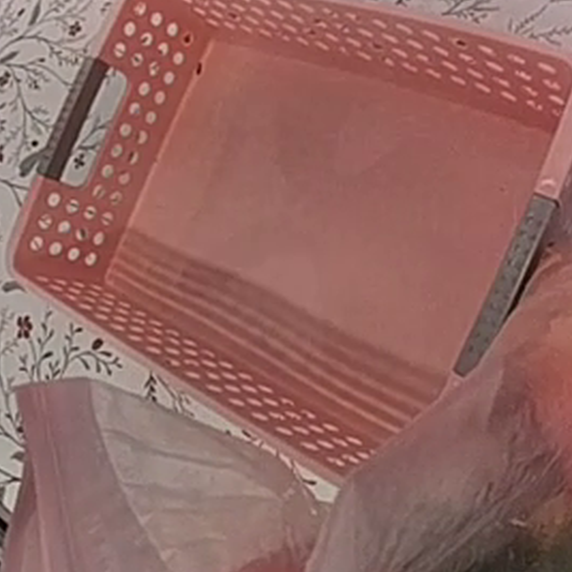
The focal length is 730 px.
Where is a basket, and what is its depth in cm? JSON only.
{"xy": [298, 213], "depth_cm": 42.3}
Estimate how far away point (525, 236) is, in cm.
27.5
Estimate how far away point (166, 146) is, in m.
0.483
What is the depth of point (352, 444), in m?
0.368
